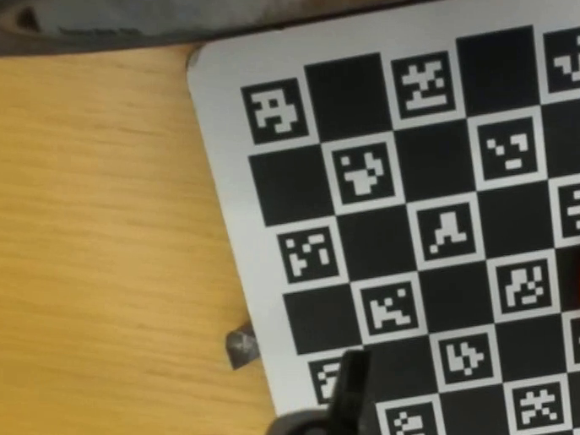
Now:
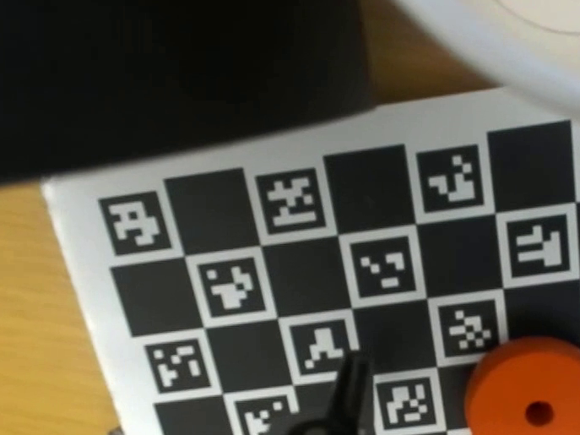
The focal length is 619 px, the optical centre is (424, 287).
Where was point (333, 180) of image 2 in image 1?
[464, 63]
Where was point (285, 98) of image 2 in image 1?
out of view
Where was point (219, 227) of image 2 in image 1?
[354, 113]
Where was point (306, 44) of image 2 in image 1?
out of view
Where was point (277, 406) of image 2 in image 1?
[401, 293]
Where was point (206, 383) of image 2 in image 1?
[334, 271]
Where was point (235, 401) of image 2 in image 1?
[361, 289]
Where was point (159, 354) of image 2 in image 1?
[290, 243]
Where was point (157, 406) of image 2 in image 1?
[286, 297]
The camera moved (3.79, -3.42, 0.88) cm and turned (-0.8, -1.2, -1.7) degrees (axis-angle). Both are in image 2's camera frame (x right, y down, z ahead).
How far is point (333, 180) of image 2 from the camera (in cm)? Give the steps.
In image 1: (464, 63)
Lens distortion: small
Corrected for the turn = (464, 63) rotated by (0.8, 1.2, 1.7) degrees = (484, 54)
Shift in x = 484 - 333 = 151 px
Pixels from centre = 484 - 424 = 60 px
Depth = (focal length × move right - pixels from centre × move ahead) / shift = (619 × 3.79 - 60 × 0.88) / 151 = (2346.01 - 52.8) / 151 = 2293.21 / 151 = 15.2 cm
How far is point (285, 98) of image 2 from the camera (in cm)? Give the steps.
In image 1: out of view, so can't triangulate
Depth ≈ 7.8 cm
